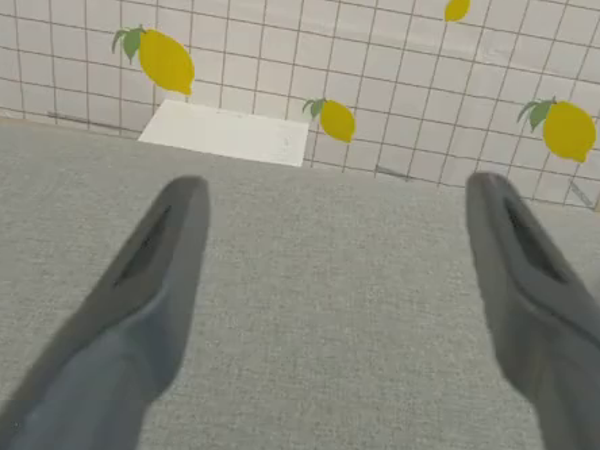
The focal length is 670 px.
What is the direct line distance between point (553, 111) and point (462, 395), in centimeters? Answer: The distance of point (553, 111) from point (462, 395) is about 72.1 centimeters.
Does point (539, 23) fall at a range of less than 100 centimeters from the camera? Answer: Yes.
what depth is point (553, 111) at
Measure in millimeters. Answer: In camera coordinates, point (553, 111) has a depth of 913 millimeters.
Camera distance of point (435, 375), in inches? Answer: The z-distance from the camera to point (435, 375) is 11.9 inches.
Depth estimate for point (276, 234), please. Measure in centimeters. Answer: Point (276, 234) lies at roughly 37.7 centimeters from the camera.
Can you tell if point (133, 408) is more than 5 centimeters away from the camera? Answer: Yes.
